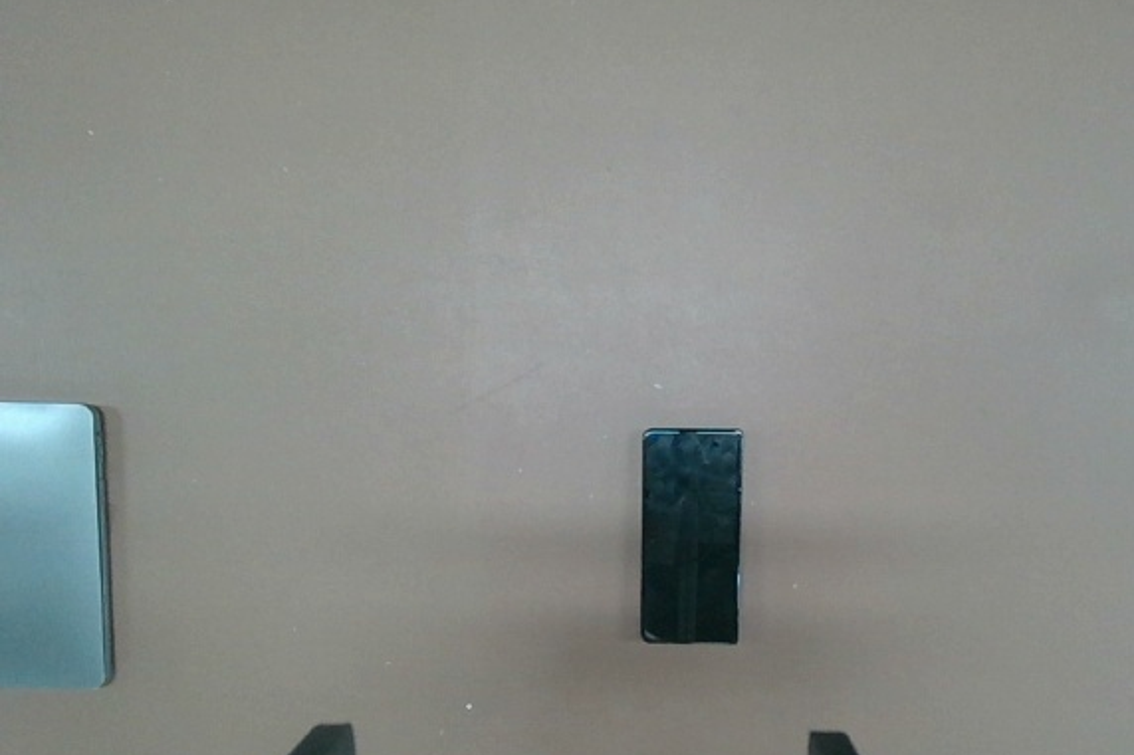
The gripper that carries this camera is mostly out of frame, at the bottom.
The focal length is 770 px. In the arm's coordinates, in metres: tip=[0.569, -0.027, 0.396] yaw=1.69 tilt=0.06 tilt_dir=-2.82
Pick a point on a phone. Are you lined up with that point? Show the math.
Phone: pixel (688, 605)
Spot straight below the gripper: (626, 517)
Offset right in the picture ≈ 0.045 m
Offset up in the picture ≈ -0.064 m
Picture right, in the arm's axes = (cos(yaw), sin(yaw)) = (cos(1.69), sin(1.69)) = (-0.119, 0.993)
Picture up, in the arm's axes = (-sin(yaw), cos(yaw)) = (-0.993, -0.119)
Move = offset right × picture right + offset up × picture up = 0.045 × (-0.119, 0.993) + (-0.064) × (-0.993, -0.119) = (0.058, 0.052) m
New position = tip + move = (0.569, -0.027) + (0.058, 0.052) = (0.627, 0.025) m
Distance to move = √(0.058² + 0.052²) = 0.078 m
Lined up (within 0.02 m)? 0.078 ≥ 0.02, so no
